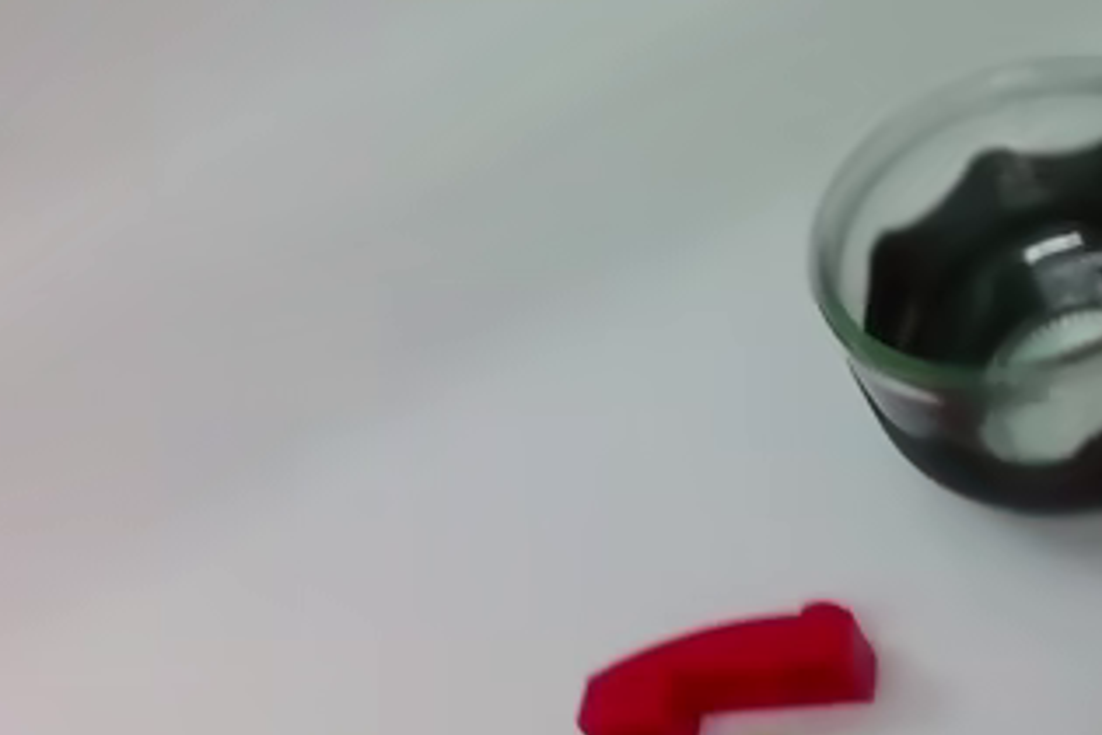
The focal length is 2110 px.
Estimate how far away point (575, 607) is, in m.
0.393
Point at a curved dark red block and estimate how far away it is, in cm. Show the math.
Pixel: (806, 659)
Opposite edges: (585, 732), (864, 637)
Size in pixels = sqrt((864 - 585)^2 + (732 - 637)^2) = 295 px
Physical size ≈ 4.9 cm
Distance = focal length * physical size / size in pixels = 2110 * 4.9 / 295 = 35.0 cm
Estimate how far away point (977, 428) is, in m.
0.346
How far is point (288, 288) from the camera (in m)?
0.488
